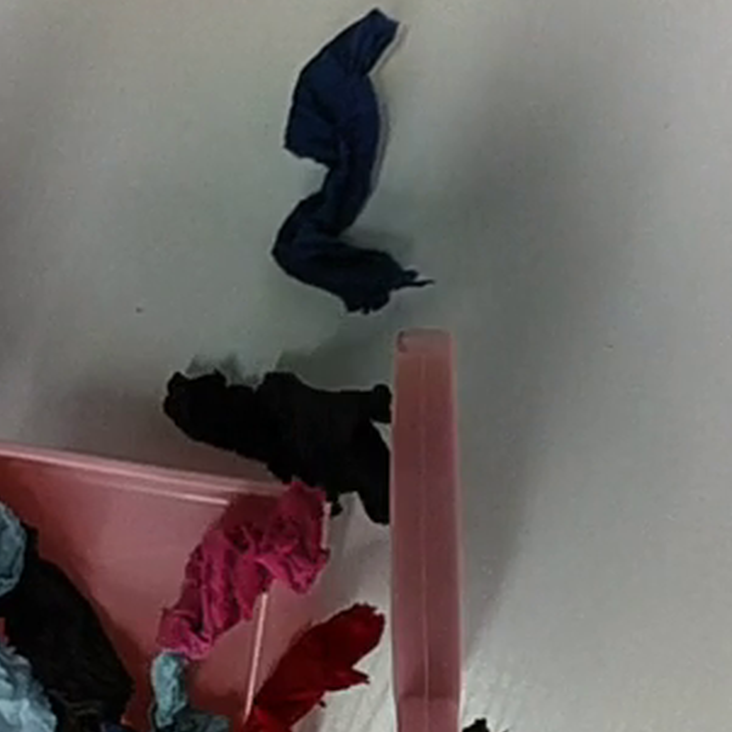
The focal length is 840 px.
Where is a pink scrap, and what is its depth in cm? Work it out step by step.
Location: (256, 553)
Edge pixels: (214, 527), (258, 596)
Span in the image = √((258 − 214)² + (596 − 527)²) = 82 px
Physical span ≈ 2.2 cm
Depth = focal length × physical span / span in the image = 840 × 2.2 / 82 = 22.5 cm
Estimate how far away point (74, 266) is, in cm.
28.1
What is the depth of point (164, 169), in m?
0.282
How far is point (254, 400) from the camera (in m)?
0.261
